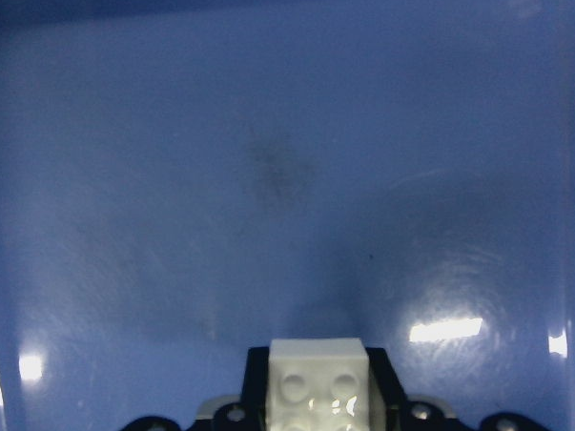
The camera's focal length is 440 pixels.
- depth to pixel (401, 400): 0.121 m
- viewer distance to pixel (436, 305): 0.166 m
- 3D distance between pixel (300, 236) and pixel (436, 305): 0.057 m
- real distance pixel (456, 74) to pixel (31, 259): 0.169 m
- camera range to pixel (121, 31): 0.155 m
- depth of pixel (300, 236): 0.163 m
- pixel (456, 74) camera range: 0.157 m
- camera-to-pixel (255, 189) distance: 0.161 m
